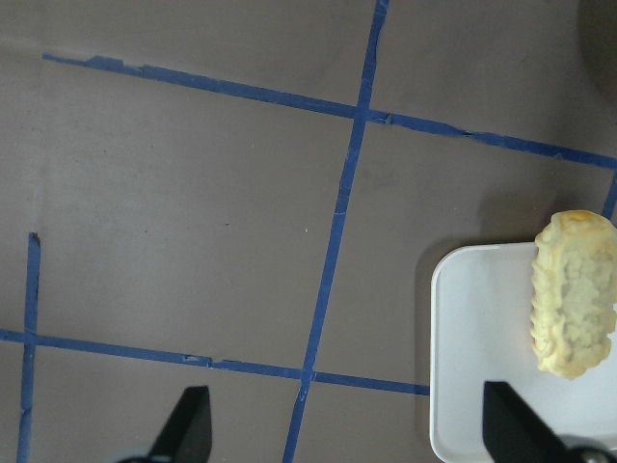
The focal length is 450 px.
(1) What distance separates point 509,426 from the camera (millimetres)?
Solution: 125 mm
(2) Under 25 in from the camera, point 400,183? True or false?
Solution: true
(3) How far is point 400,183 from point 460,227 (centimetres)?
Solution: 6.7 cm
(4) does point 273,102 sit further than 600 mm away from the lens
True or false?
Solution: false
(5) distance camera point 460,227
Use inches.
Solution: 15.4 in
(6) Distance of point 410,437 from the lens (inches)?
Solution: 17.1 in
